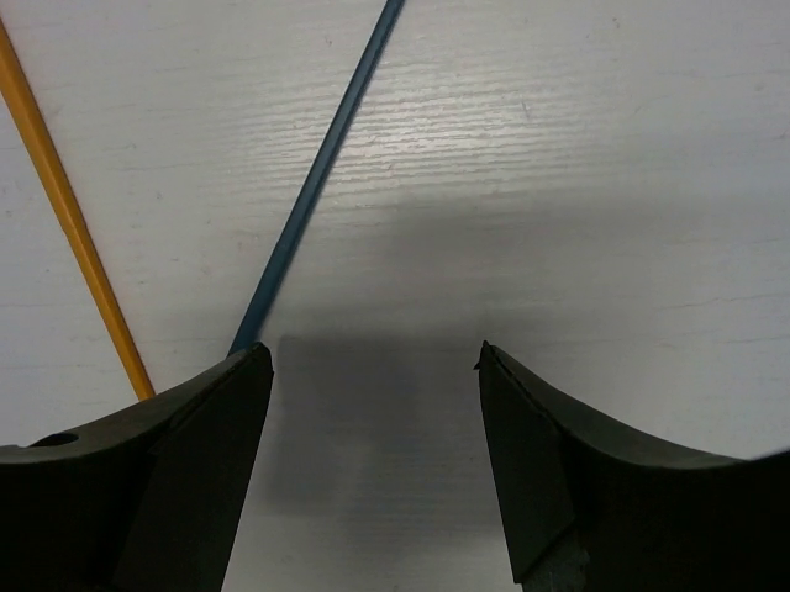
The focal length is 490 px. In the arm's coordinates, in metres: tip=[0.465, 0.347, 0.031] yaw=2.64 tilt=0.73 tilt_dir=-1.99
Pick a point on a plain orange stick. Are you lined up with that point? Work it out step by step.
Plain orange stick: at (58, 196)
Spot straight below the gripper: (378, 348)
Error right in the picture ≈ -0.102 m
Error up in the picture ≈ 0.049 m
Picture right, in the arm's axes = (cos(yaw), sin(yaw)) = (cos(2.64), sin(2.64)) = (-0.877, 0.481)
Picture up, in the arm's axes = (-sin(yaw), cos(yaw)) = (-0.481, -0.877)
Move = error right · picture right + error up · picture up = -0.102 · (-0.877, 0.481) + 0.049 · (-0.481, -0.877) = (0.066, -0.092) m
Goal = tip + move = (0.465, 0.347) + (0.066, -0.092) = (0.531, 0.255) m
Distance to move = √(0.066² + (-0.092)²) = 0.113 m
Lined up (within 0.02 m)? 0.113 ≥ 0.02, so no
